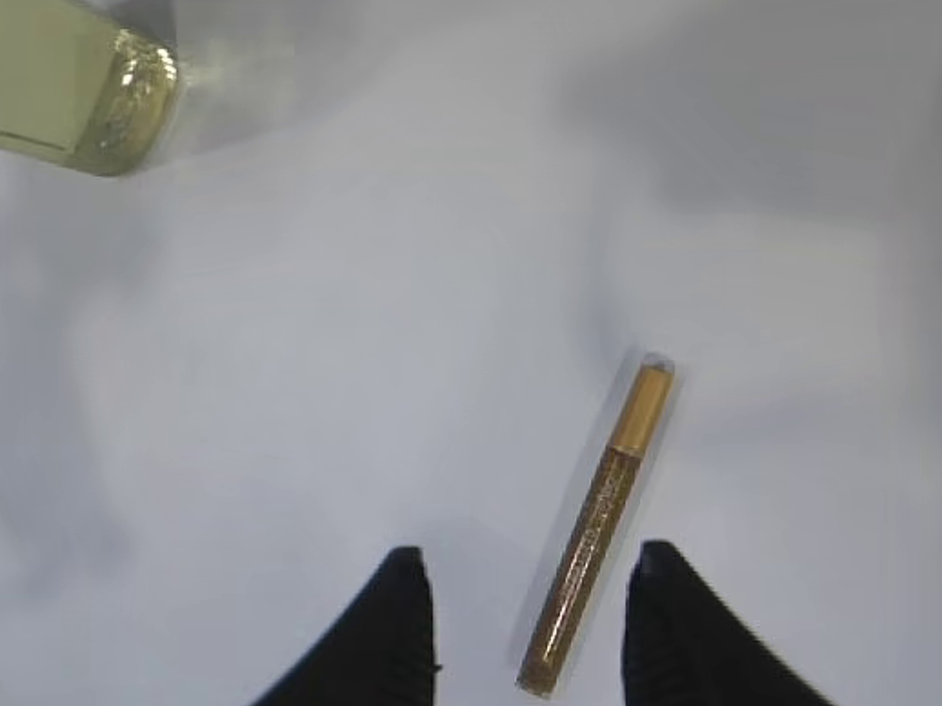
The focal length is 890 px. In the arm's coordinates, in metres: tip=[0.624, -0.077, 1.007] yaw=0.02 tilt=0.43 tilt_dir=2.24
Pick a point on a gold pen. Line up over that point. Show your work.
Gold pen: pixel (606, 499)
Where the gripper would land: (661, 403)
Offset right in the picture ≈ -0.020 m
Offset up in the picture ≈ -0.035 m
Picture right, in the arm's axes = (cos(yaw), sin(yaw)) = (cos(0.02), sin(0.02)) = (1.000, 0.020)
Picture up, in the arm's axes = (-sin(yaw), cos(yaw)) = (-0.020, 1.000)
Move = offset right * picture right + offset up * picture up = -0.020 * (1.000, 0.020) + (-0.035) * (-0.020, 1.000) = (-0.019, -0.035) m
Target = tip + move = (0.624, -0.077) + (-0.019, -0.035) = (0.605, -0.112) m
Distance to move = sqrt((-0.019)^2 + (-0.035)^2) = 0.040 m
Lined up before moving (within 0.02 m)? 0.040 >= 0.02, so no
